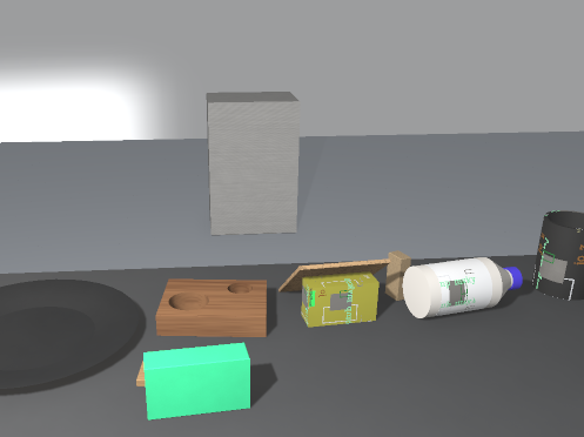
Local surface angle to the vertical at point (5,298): 76°
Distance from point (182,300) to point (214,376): 21.5 cm
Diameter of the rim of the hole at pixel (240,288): 3.3 cm
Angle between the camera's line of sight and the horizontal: 20°
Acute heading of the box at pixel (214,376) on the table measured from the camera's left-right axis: 14°
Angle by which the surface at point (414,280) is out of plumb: 0°
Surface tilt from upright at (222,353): 90°
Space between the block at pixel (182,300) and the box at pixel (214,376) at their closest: 10.7 cm
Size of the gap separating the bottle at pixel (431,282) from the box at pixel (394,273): 0.8 cm
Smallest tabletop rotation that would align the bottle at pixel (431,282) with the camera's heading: 69°
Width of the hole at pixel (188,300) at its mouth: 5.0 cm
